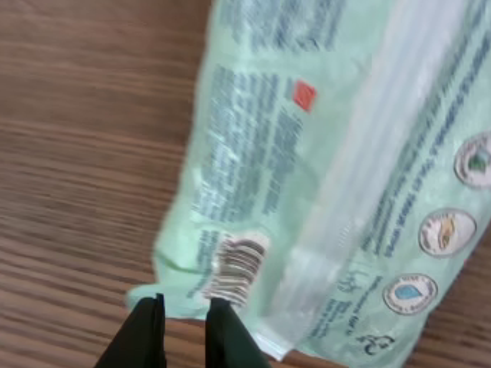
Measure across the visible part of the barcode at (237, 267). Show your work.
Physical size ≈ 1.1 cm
Opposite edges: (216, 260), (256, 274)
Size in the image = sqrt((256 - 216)^2 + (274 - 260)^2) = 42 px
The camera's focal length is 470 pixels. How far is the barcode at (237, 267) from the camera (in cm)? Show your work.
Depth = focal length * physical size / size in the image = 470 * 1.1 / 42 = 12.3 cm
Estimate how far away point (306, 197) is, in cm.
10.9
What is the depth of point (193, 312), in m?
0.14
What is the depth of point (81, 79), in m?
0.14
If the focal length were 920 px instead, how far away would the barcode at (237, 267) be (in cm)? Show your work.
Depth = focal length * physical size / size in the image = 920 * 1.1 / 42 = 24.1 cm
